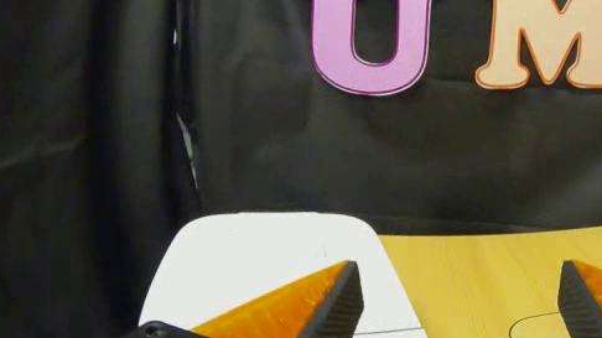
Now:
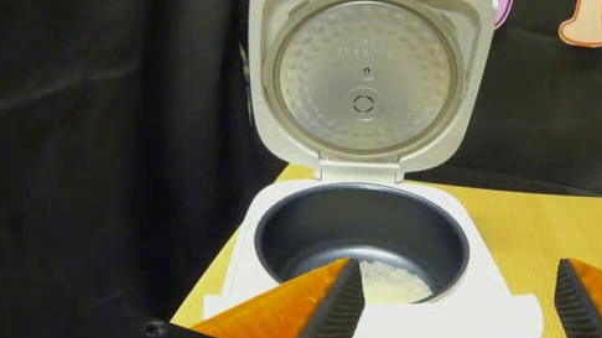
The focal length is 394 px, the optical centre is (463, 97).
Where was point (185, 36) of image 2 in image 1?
[125, 108]
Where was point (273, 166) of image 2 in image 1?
hidden
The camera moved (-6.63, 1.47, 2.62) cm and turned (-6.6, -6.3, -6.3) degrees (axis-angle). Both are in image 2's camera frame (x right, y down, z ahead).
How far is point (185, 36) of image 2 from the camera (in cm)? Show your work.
Match in image 1: (125, 108)
Lens distortion: too large to triangulate
Depth by eye ~ 57.0 cm
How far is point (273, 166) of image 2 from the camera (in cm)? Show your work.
Match in image 1: hidden, so can't triangulate
Depth by eye ~ 81.3 cm
